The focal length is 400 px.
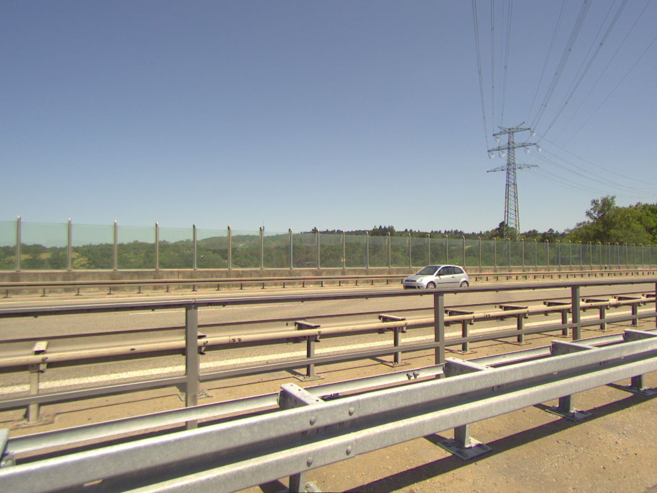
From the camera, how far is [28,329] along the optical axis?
8.72 meters

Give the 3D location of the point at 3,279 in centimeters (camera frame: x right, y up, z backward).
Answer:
(-1481, -143, -1837)

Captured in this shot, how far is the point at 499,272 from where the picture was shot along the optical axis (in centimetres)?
3632

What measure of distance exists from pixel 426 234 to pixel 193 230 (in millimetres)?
18102

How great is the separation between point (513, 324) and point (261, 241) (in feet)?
59.9

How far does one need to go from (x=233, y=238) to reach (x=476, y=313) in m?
19.8

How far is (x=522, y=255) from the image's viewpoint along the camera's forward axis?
1521 inches

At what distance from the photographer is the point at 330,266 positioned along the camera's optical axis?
27284 mm

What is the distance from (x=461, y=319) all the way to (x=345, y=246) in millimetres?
21681

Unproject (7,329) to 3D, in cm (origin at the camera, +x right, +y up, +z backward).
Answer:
(-700, -174, -879)

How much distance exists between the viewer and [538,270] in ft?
123

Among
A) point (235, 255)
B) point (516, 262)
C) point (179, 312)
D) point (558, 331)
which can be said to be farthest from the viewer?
point (516, 262)

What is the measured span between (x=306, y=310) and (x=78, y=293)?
1275 cm

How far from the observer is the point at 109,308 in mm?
12707

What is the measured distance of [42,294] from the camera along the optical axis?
18.0m

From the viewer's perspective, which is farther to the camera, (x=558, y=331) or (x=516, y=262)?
(x=516, y=262)

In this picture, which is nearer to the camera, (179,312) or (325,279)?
(179,312)

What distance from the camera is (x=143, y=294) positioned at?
1903cm

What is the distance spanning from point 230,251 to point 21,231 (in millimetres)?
9981

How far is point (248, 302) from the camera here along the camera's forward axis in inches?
582

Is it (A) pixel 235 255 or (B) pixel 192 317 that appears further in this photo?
(A) pixel 235 255

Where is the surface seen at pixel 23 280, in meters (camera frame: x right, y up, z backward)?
(-13.46, -1.43, -17.83)

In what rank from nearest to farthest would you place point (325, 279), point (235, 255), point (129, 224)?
point (129, 224) → point (235, 255) → point (325, 279)
